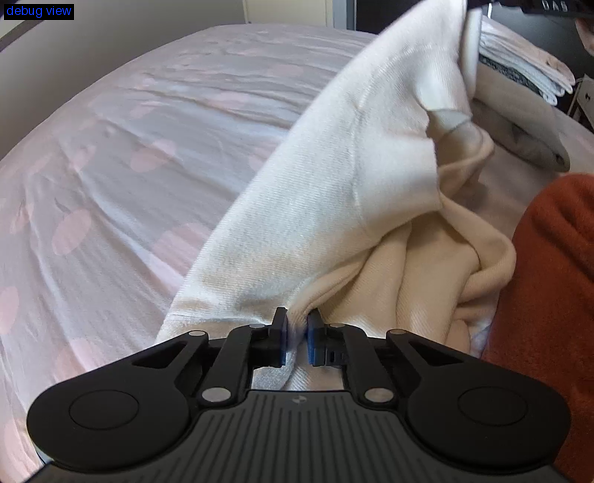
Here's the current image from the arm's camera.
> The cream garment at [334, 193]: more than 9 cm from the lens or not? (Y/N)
Y
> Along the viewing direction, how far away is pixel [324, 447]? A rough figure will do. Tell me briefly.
The picture puts pixel [324, 447] at a depth of 4 cm.
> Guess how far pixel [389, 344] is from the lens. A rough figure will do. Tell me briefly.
The distance between the lens and pixel [389, 344] is 9 cm.
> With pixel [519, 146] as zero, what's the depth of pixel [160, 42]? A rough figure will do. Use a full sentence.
Measured from the camera, pixel [160, 42] sits behind pixel [519, 146] by 105 cm.
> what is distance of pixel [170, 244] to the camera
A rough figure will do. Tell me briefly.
The distance between the lens and pixel [170, 244] is 23 cm.
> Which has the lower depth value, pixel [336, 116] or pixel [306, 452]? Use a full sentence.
Between pixel [336, 116] and pixel [306, 452], the lens is nearest to pixel [306, 452].
